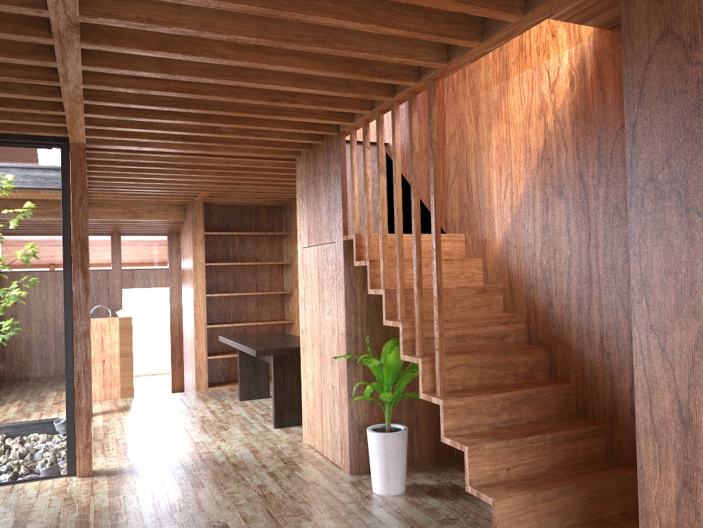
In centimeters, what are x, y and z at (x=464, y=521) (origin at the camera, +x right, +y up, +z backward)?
(55, -135, -323)

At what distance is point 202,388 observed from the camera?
290 inches

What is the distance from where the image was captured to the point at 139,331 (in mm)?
11516

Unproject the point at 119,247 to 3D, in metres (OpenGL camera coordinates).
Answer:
(-3.72, 0.31, -9.36)

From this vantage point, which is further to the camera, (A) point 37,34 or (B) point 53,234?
(B) point 53,234

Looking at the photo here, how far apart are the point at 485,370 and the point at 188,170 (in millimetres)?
3303

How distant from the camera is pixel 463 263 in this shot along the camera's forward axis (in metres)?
3.97

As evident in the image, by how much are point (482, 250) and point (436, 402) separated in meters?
1.36

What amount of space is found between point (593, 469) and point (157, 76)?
2813 millimetres

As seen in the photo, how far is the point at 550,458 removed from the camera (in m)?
2.94

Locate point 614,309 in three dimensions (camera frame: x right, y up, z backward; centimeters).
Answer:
(126, -21, -302)

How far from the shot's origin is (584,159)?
3185 mm

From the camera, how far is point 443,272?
154 inches

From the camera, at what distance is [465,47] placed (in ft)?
8.89

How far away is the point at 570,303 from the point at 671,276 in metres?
1.56

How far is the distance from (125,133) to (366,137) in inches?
65.0

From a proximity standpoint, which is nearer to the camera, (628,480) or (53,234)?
(628,480)

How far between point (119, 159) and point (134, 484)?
2.45 m

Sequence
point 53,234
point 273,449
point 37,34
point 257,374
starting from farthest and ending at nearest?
1. point 53,234
2. point 257,374
3. point 273,449
4. point 37,34

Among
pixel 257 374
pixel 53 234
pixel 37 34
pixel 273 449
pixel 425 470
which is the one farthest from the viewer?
pixel 53 234

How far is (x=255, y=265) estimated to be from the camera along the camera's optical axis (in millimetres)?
7941

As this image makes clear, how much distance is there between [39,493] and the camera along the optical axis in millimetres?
3869

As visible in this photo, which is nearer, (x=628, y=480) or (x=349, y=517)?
(x=628, y=480)
